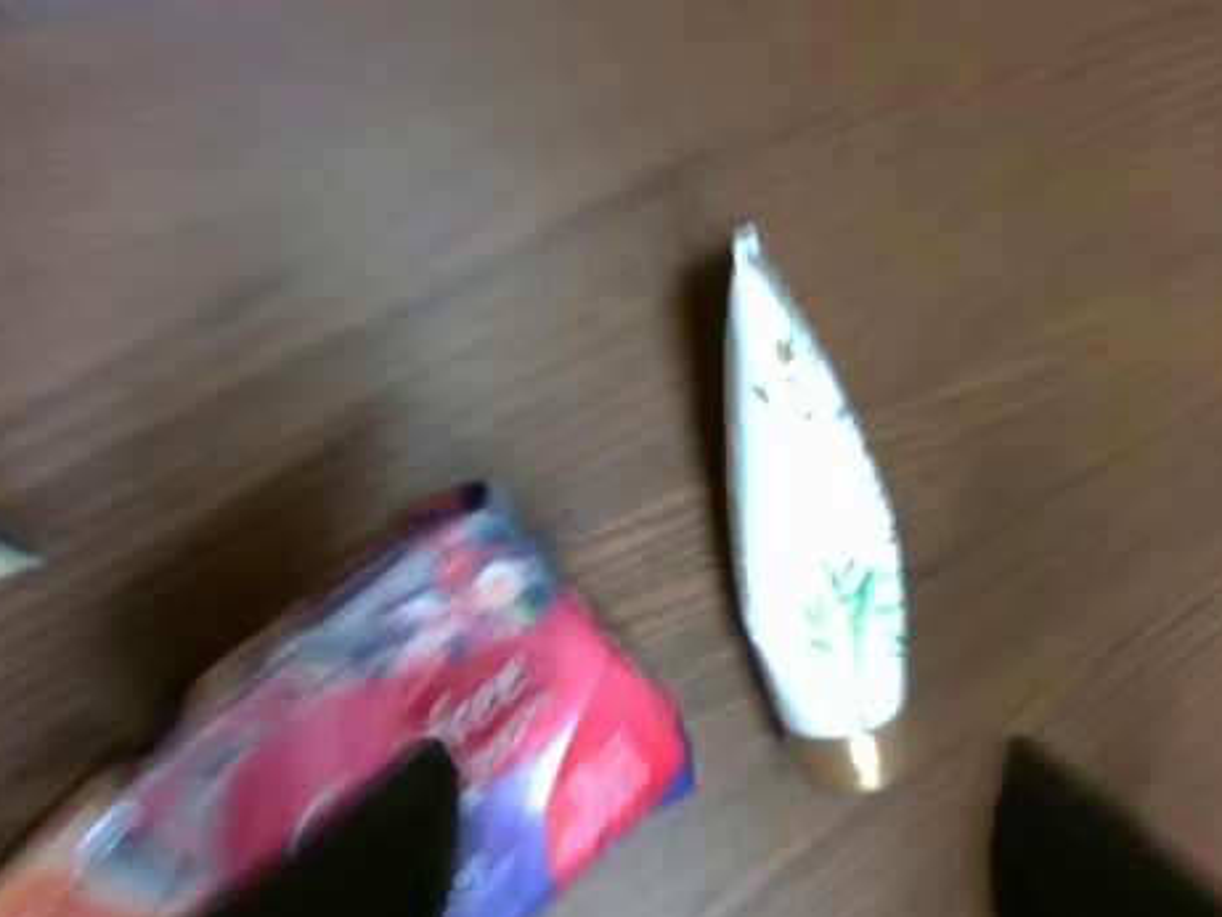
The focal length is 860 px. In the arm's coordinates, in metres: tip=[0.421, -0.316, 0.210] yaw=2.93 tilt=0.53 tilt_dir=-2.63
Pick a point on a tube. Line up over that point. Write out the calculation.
Tube: at (820, 568)
Spot straight below the gripper: (468, 533)
Gap right in the image ≈ 0.124 m
Gap up in the image ≈ -0.022 m
Image right, in the arm's axes = (cos(yaw), sin(yaw)) = (cos(2.93), sin(2.93)) = (-0.978, 0.210)
Image up, in the arm's axes = (-sin(yaw), cos(yaw)) = (-0.210, -0.978)
Move = gap right × image right + gap up × image up = 0.124 × (-0.978, 0.210) + (-0.022) × (-0.210, -0.978) = (-0.117, 0.048) m
Target = tip + move = (0.421, -0.316) + (-0.117, 0.048) = (0.304, -0.268) m
Distance to move = √((-0.117)² + 0.048²) = 0.126 m
Lined up before the move (within 0.02 m)? 0.126 ≥ 0.02, so no
